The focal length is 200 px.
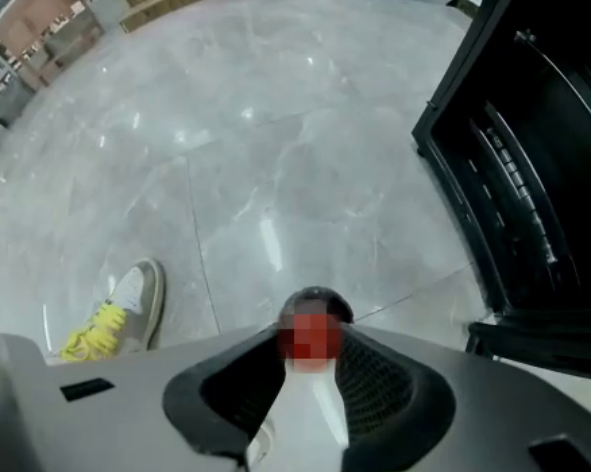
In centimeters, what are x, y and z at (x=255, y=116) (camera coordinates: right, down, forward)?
(-8.4, -24.1, 37.3)

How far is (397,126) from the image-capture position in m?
0.341

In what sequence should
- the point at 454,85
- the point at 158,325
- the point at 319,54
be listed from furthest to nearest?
the point at 319,54 → the point at 158,325 → the point at 454,85

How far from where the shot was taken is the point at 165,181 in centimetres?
35.5

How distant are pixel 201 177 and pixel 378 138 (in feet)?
1.103

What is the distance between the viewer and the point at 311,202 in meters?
0.317

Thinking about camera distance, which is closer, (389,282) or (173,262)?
(389,282)

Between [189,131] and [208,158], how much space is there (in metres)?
0.101

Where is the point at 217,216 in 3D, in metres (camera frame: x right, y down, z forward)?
(-0.128, -0.031, 0.326)

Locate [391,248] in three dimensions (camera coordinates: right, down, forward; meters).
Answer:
(0.146, 0.021, 0.288)

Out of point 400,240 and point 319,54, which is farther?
point 319,54

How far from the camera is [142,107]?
1.409 ft

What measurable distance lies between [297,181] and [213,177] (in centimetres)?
15.1

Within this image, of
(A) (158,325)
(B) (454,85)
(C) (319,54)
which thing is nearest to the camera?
(B) (454,85)

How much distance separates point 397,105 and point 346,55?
0.222 m

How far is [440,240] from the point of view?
0.282 metres

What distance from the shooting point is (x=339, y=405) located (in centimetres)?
24.6

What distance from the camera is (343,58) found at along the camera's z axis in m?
0.407

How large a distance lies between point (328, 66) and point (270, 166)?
324 mm

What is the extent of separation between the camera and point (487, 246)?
221mm

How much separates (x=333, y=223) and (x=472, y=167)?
0.822ft

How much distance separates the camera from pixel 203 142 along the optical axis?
368mm
